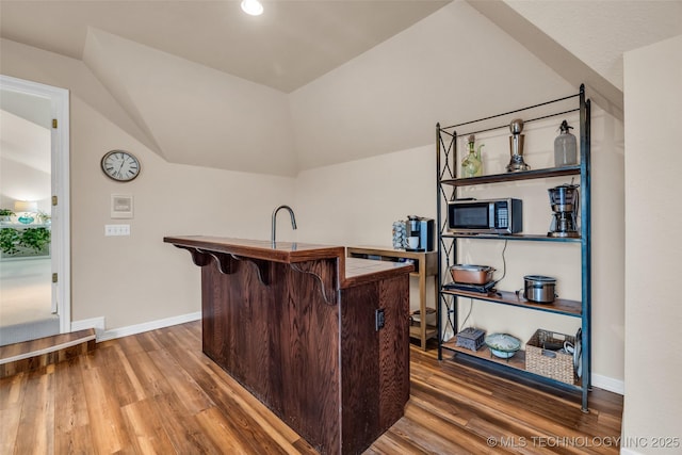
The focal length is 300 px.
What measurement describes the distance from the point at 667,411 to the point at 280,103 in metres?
3.90

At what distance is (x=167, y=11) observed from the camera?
216 cm

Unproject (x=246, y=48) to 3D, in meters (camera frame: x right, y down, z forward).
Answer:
(-0.82, -1.56, 2.62)

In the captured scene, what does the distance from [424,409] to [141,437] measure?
1633 millimetres

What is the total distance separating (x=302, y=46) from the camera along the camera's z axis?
2.56 m

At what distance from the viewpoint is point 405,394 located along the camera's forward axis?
1.83 m

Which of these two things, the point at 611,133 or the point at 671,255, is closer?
the point at 671,255

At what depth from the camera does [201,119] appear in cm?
335

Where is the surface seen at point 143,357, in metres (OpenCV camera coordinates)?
(-1.75, 1.15, 2.66)

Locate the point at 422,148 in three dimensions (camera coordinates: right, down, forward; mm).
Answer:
(843, -816, 3113)

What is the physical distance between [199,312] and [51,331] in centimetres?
134

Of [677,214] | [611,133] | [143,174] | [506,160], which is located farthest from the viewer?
[143,174]

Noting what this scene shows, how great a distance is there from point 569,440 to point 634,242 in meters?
1.10

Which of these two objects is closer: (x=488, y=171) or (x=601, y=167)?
(x=601, y=167)

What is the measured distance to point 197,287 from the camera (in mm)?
3699

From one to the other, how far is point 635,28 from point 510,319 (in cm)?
206

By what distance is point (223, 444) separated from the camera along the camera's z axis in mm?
1595

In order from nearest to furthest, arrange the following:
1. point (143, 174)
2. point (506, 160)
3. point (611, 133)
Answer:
point (611, 133)
point (506, 160)
point (143, 174)

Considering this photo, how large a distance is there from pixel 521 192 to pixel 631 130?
111 cm

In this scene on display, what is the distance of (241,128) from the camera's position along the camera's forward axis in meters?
3.65

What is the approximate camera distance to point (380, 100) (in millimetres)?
2975

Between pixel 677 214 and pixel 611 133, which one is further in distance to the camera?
pixel 611 133

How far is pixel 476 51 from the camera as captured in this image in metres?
2.22
